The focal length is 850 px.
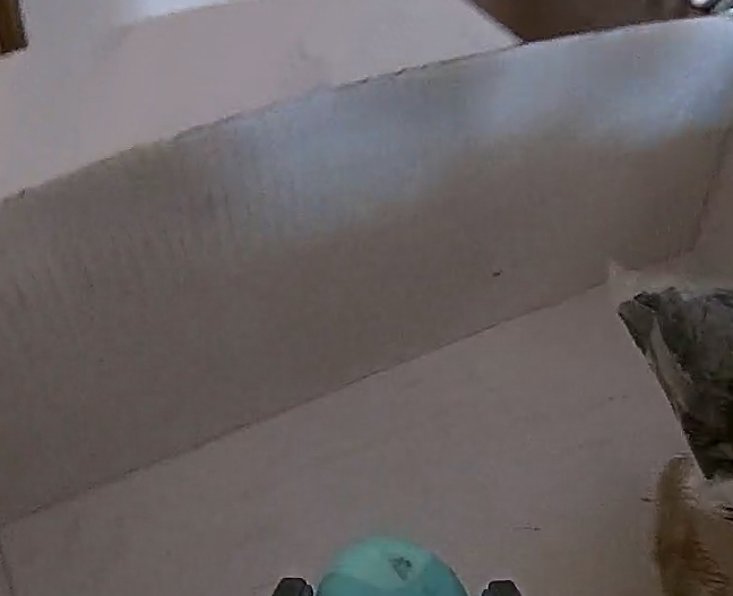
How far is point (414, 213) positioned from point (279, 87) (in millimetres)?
195

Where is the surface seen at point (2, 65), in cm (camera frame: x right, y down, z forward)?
(-20.0, -13.3, 42.6)

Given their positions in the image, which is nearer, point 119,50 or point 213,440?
point 213,440

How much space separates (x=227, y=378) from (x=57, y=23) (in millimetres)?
1029

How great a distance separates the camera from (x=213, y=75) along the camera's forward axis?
41.2 cm

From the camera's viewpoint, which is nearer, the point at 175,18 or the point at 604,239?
the point at 604,239

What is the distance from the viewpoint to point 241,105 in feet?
1.294

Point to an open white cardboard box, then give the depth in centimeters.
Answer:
(293, 278), 23.0 centimeters

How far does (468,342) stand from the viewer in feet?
0.952

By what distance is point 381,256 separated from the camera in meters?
0.241

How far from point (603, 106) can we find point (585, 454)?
109 millimetres

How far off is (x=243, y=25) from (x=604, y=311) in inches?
10.27

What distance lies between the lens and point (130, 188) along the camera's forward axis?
0.613 ft

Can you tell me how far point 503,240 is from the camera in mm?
259

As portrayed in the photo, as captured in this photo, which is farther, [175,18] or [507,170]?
[175,18]

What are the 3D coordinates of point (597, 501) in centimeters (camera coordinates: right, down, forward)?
(7.2, 6.2, 25.0)

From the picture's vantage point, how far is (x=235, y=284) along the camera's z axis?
22.2 centimetres

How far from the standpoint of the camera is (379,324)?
262 mm
